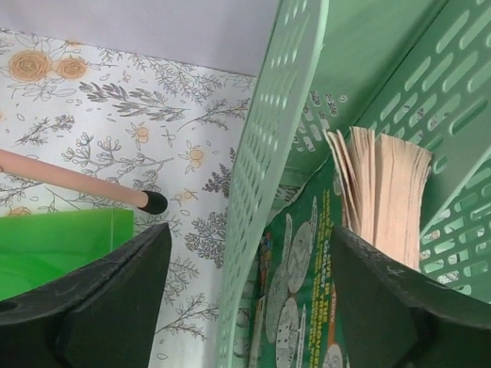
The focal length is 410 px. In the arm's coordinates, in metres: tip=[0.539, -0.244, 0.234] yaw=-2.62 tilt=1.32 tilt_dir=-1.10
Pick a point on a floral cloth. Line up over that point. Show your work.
Floral cloth: at (128, 118)
Spot straight below the gripper: (202, 314)
Offset right in the image ≈ -0.085 m
Offset up in the image ≈ 0.185 m
Image right, in the arm's axes = (cos(yaw), sin(yaw)) = (cos(-2.62), sin(-2.62)) = (-0.867, -0.498)
Image up, in the arm's axes = (-sin(yaw), cos(yaw)) = (0.498, -0.867)
Move = offset right × image right + offset up × image up = -0.085 × (-0.867, -0.498) + 0.185 × (0.498, -0.867) = (0.166, -0.118) m
Target = tip + move = (0.539, -0.244) + (0.166, -0.118) = (0.705, -0.362) m
Length of the move = √(0.166² + (-0.118)²) = 0.204 m
Lined up before the move (within 0.02 m)? 0.204 ≥ 0.02, so no
